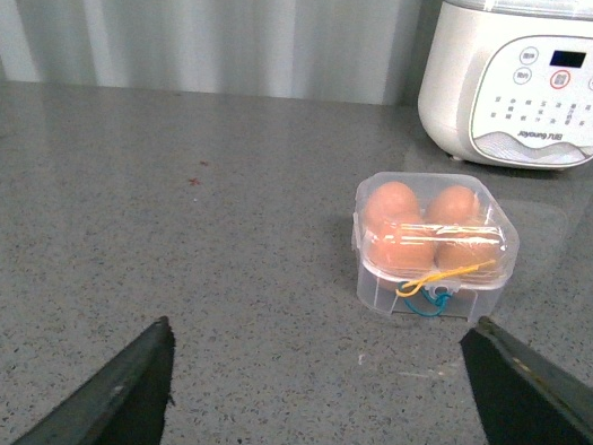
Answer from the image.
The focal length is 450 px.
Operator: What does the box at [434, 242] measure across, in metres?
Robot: Somewhere near 0.103 m.
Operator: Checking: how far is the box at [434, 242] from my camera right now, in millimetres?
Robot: It's roughly 283 mm from the lens.
